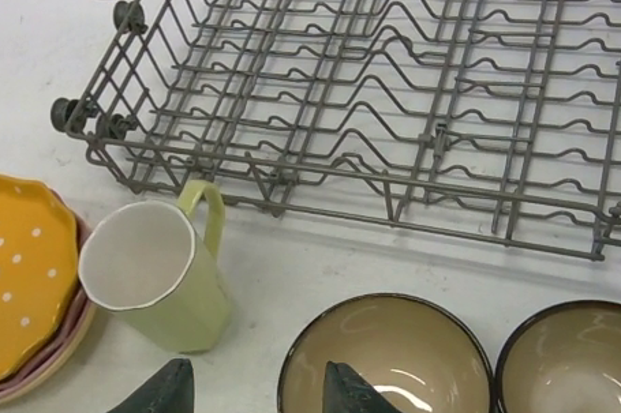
Gust hitting the yellow mug on its outward-facing side: would it move left or right in the photo?
right
Suppose a fan blew on the yellow mug from the side that faces the centre of the picture. Which way would it get pushed, right or left?
left
